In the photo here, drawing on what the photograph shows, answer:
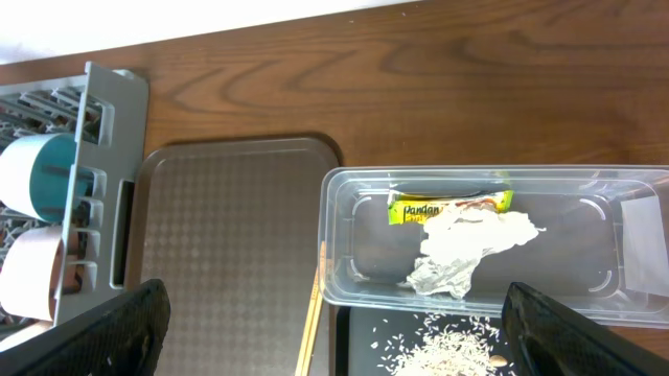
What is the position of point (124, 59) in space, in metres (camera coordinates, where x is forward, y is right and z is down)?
(0.557, -0.342, -0.212)

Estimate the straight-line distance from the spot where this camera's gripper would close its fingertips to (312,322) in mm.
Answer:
343

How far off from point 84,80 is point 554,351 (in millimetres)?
545

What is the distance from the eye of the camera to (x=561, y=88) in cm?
40.8

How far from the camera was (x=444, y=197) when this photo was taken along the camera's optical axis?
0.384m

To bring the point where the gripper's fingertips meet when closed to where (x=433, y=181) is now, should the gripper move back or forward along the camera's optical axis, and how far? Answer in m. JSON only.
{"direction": "forward", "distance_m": 0.267}

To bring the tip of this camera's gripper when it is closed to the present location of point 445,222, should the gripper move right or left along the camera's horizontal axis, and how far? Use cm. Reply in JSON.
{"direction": "right", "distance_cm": 12.9}

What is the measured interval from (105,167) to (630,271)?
2.069ft

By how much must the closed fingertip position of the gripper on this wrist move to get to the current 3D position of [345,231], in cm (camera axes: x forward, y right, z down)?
(30.4, 1.7, 1.8)

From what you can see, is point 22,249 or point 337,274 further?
point 22,249

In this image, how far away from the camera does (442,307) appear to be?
35.6 cm

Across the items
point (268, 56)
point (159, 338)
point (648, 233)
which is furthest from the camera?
point (268, 56)

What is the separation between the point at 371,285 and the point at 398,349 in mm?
78

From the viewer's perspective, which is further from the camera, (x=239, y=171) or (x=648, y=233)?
(x=239, y=171)

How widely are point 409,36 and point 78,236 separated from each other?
19.62 inches

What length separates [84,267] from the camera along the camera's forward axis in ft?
1.369

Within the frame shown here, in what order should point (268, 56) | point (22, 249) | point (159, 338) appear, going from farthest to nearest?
point (268, 56) > point (22, 249) > point (159, 338)

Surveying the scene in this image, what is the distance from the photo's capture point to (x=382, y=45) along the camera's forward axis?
0.467m

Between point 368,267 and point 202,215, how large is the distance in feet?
0.791

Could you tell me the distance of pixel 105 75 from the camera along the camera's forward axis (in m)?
0.459

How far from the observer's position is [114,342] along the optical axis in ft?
0.242

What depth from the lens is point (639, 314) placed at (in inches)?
12.92

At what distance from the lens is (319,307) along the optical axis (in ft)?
1.355

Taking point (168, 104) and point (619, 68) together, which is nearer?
point (619, 68)

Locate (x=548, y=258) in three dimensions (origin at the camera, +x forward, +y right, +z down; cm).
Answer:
(37.3, 24.0, 8.0)

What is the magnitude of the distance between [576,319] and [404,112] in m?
0.394

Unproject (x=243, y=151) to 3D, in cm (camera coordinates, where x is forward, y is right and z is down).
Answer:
(47.7, -12.4, -4.9)
